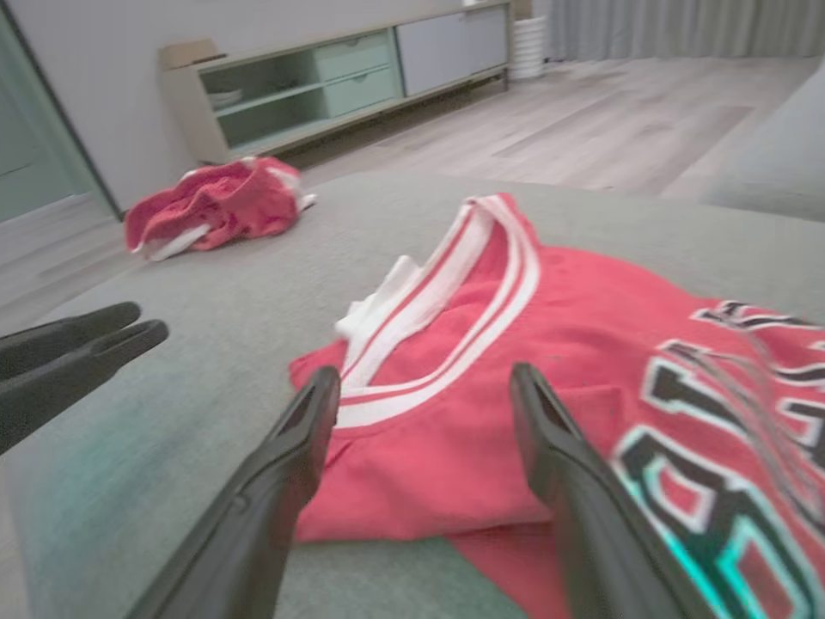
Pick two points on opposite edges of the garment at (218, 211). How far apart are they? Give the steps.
True span ≈ 7.7 cm
Edges: (208, 167), (225, 241)
Apparent span = √((225 - 208)² + (241 - 167)²) = 76 px
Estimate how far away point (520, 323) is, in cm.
17.0
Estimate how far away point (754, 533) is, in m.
0.10
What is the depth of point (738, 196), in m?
0.45
